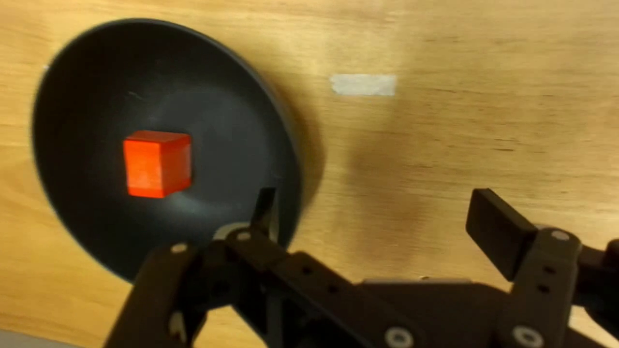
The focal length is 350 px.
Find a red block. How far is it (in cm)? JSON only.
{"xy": [157, 165], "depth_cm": 24.0}
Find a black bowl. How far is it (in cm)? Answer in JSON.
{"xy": [227, 121], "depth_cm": 25.5}
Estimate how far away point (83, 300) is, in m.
0.354
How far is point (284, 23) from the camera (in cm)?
22.7
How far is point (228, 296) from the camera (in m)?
0.115
